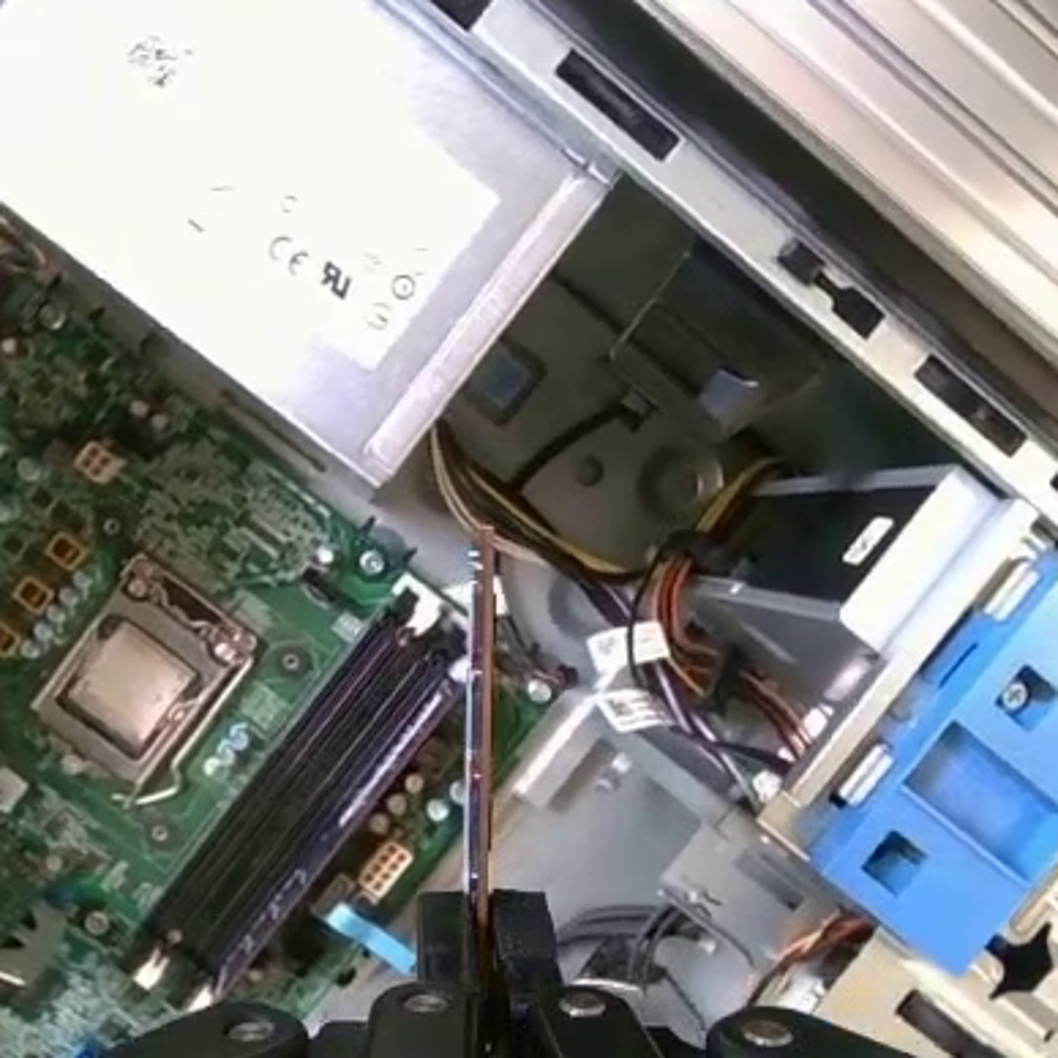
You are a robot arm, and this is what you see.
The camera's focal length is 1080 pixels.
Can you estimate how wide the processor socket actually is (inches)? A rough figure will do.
The estimated width of the processor socket is 2 inches.
